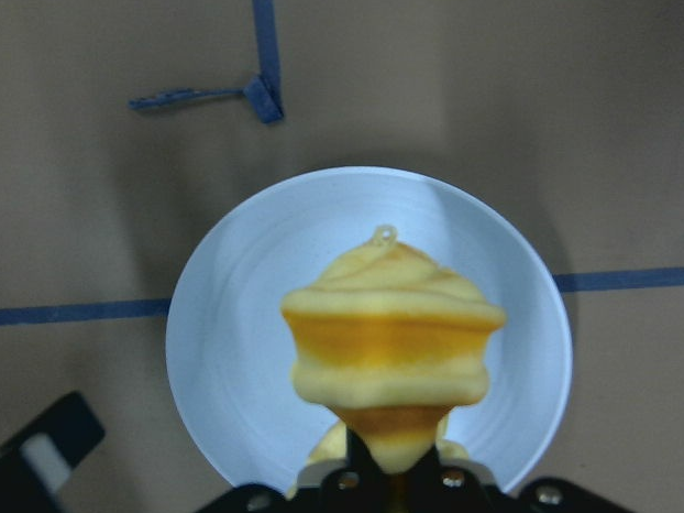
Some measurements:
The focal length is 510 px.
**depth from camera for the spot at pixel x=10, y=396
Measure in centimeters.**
30.6 centimetres from the camera.

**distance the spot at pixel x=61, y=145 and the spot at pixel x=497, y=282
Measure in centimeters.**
About 23.3 centimetres, straight-line.

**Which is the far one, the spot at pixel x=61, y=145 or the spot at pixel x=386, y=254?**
The more distant is the spot at pixel x=61, y=145.

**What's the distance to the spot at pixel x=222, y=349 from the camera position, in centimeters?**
The camera is 27.2 centimetres from the spot at pixel x=222, y=349.

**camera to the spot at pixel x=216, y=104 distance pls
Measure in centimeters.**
25.1 centimetres from the camera.

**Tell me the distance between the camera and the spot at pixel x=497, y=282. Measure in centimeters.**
It's about 25.0 centimetres away.

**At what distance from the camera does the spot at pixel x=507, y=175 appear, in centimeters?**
24.8 centimetres, roughly.

